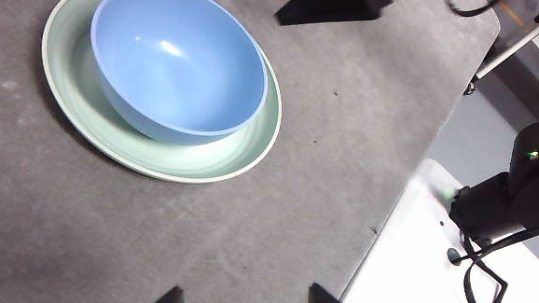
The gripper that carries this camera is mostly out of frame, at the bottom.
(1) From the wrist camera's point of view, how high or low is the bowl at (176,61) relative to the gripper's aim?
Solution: Roughly 0.051 m up.
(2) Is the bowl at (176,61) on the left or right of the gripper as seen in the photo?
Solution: Should be left.
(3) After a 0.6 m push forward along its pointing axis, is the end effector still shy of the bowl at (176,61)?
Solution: nope
